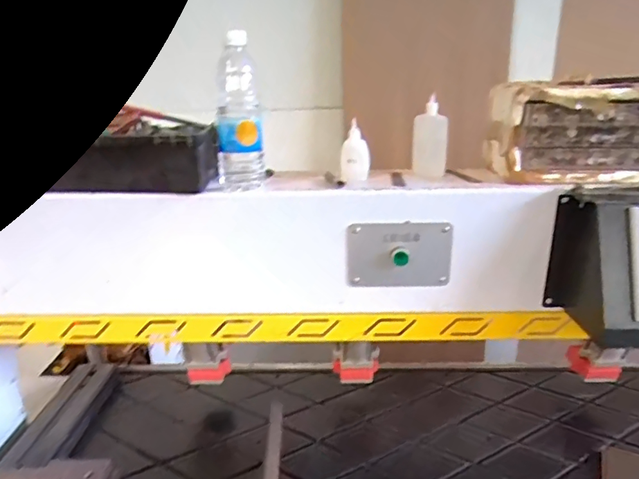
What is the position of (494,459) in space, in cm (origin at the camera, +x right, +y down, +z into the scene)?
(29.1, 36.6, 82.1)

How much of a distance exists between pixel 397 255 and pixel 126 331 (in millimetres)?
438

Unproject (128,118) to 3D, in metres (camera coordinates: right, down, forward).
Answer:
(-0.278, -0.177, 0.721)

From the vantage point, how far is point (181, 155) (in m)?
0.668

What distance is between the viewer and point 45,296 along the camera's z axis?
0.760 meters

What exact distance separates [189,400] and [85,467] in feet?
0.750

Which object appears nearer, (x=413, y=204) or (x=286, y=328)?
(x=413, y=204)

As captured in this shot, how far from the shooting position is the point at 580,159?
72.6 cm

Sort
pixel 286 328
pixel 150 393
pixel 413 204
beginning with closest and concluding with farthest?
pixel 413 204 < pixel 286 328 < pixel 150 393

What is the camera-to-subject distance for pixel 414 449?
32.75 inches

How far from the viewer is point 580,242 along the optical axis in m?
0.701

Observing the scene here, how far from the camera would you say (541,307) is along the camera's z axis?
2.461ft

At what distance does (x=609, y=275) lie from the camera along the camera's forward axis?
63.4 cm

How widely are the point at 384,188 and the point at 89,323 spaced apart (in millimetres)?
513

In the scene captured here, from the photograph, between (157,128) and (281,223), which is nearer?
(281,223)

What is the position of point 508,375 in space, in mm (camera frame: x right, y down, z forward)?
(395, 286, 1036)

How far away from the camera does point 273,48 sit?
5.804 feet

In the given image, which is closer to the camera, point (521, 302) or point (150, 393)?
point (521, 302)

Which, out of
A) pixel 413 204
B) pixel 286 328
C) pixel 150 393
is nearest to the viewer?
pixel 413 204

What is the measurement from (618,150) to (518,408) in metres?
0.512

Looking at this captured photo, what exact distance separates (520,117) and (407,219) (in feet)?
0.701

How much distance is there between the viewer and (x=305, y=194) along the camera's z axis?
0.702 meters

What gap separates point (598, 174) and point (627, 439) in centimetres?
50.6
